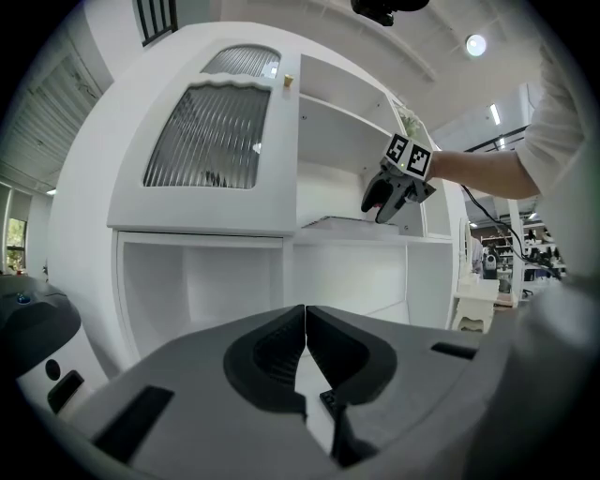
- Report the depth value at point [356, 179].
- 57.0cm.
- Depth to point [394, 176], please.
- 26.3cm.
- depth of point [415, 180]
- 22.9cm.
